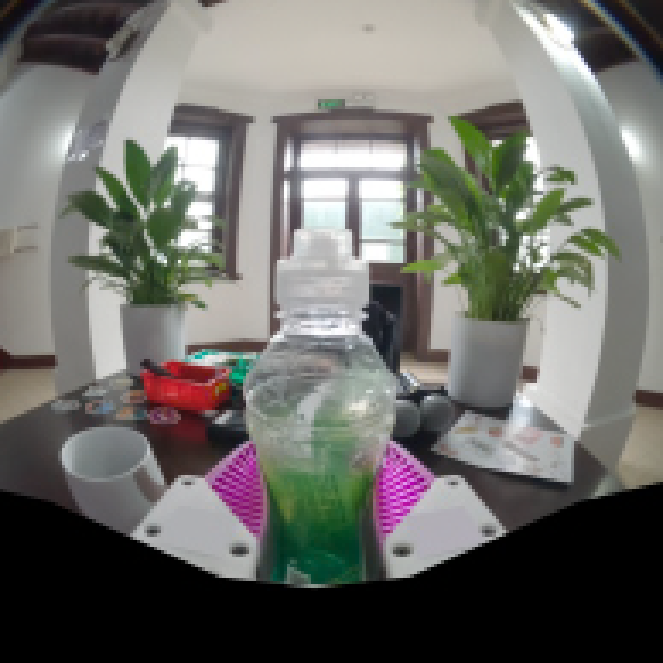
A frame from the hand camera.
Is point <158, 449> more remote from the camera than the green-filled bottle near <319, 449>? yep
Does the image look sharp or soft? Soft and slightly blurry
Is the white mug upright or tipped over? Tilted in the view, but apparently upright
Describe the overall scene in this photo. A clear bottle of green liquid is close to the camera, between the gripper's white and magenta parts, above a dark table. On the table are a white mug, a red basket, stickers, a printed sheet and two potted plants. Behind it is a white-walled room with brown-framed windows and a door.
